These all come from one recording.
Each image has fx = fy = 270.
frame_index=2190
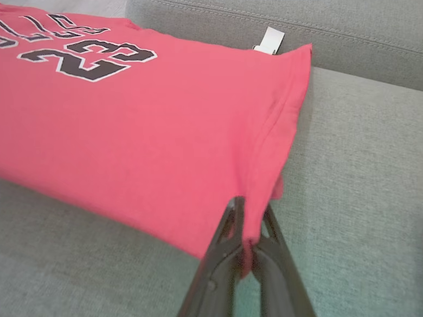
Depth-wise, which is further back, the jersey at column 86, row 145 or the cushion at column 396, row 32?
The cushion

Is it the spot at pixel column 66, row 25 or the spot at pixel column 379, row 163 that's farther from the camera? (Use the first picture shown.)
The spot at pixel column 66, row 25

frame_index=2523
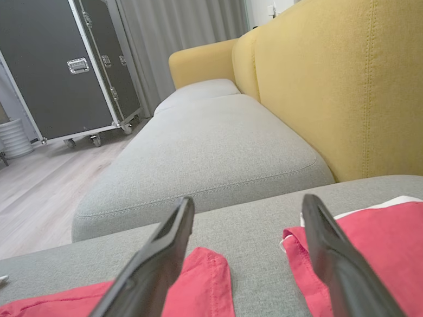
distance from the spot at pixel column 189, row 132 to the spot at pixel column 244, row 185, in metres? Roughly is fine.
0.34 m

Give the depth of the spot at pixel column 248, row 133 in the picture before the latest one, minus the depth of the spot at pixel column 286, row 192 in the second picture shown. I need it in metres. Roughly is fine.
-0.34 m

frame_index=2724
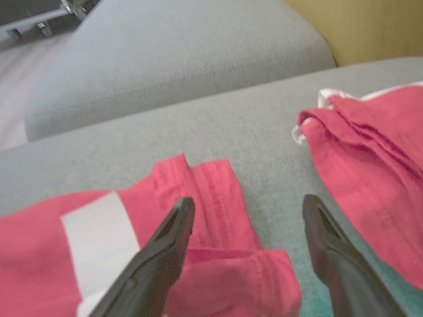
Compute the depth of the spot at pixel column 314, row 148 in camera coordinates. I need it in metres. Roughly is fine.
0.14 m

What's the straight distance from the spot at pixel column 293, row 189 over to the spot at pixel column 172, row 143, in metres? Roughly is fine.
0.11 m

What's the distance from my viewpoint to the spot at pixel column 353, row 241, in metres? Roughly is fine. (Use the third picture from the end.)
0.14 m

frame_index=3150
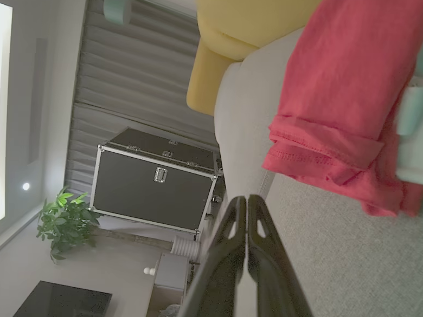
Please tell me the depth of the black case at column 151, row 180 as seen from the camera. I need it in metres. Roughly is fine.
2.76 m

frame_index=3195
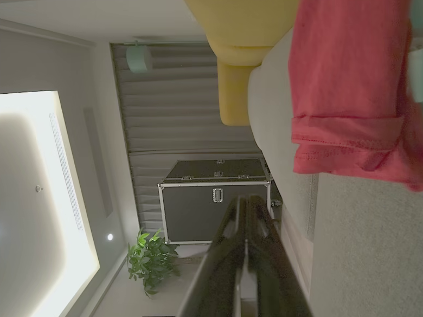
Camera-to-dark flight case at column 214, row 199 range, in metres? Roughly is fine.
2.80 m

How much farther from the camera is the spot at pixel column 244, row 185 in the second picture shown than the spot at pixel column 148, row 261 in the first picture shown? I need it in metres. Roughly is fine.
0.37 m

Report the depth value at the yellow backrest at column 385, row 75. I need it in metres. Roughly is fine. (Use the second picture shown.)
0.40 m

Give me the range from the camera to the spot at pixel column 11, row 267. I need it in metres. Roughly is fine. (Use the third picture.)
0.14 m

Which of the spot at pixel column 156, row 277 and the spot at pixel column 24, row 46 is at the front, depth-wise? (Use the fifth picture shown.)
The spot at pixel column 24, row 46

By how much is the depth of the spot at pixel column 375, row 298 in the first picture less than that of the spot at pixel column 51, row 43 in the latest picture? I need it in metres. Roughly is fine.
2.83 m

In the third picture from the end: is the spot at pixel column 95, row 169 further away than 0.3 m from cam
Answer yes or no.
No

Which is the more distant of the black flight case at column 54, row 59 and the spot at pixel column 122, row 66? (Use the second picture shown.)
The spot at pixel column 122, row 66

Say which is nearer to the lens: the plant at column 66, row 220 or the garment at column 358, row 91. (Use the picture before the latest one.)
The garment

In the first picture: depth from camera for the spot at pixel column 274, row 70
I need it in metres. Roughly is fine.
0.22 m

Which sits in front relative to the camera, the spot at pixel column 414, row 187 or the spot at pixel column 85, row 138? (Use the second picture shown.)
The spot at pixel column 414, row 187

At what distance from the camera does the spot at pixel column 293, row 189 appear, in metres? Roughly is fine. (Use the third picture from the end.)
0.16 m

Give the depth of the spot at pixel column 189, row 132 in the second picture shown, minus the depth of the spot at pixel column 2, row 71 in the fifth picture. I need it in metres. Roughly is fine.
-1.58 m

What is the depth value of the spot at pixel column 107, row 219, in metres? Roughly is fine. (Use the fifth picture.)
3.93 m

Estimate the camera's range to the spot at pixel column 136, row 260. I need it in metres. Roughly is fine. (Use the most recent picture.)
3.47 m

